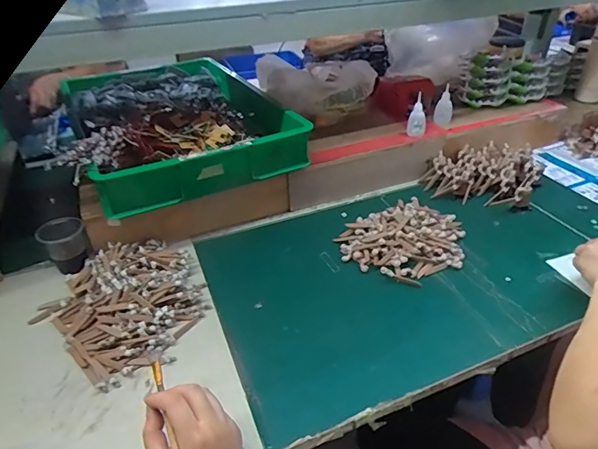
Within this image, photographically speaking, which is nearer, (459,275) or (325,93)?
(459,275)

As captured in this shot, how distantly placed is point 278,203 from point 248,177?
92 mm

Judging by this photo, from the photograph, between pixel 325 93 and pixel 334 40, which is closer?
pixel 325 93

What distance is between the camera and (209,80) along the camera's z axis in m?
1.104

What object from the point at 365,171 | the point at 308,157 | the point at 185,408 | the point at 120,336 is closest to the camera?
the point at 185,408

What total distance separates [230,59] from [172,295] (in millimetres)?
1001

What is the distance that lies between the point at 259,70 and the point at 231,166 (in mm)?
326

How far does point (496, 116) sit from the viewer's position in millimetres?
982

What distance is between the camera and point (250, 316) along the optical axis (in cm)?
62.3

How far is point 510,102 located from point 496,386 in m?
0.705

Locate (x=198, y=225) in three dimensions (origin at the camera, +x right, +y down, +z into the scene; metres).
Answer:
(-0.180, 0.002, 0.768)

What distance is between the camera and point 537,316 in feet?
2.030

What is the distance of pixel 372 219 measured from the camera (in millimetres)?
772

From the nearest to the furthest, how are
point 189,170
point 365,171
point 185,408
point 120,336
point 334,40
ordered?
point 185,408, point 120,336, point 189,170, point 365,171, point 334,40

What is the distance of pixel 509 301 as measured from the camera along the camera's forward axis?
2.080 feet

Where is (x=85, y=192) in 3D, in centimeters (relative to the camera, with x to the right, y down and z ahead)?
(-36.1, -5.3, 72.9)

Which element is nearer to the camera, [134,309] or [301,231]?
[134,309]

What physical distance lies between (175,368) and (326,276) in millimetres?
266

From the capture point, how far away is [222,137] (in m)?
0.764

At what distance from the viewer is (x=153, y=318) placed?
59.2 centimetres

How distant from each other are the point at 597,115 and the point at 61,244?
1.214 m

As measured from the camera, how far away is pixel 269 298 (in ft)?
2.143

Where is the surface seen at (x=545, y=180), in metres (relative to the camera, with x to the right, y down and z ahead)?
(0.497, -0.088, 0.868)
